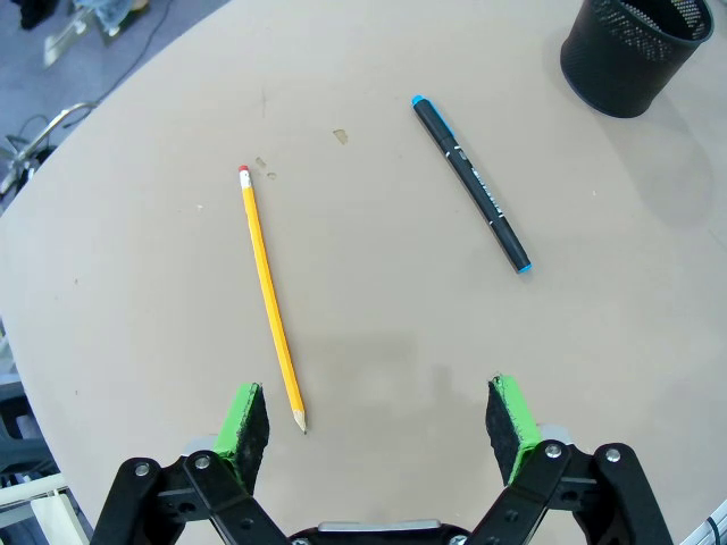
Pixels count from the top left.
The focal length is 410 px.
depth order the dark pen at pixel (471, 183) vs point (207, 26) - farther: point (207, 26)
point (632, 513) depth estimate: 0.064 m
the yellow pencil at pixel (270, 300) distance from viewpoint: 0.255 m
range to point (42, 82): 1.331 m
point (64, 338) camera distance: 0.284 m
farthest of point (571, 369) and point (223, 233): point (223, 233)
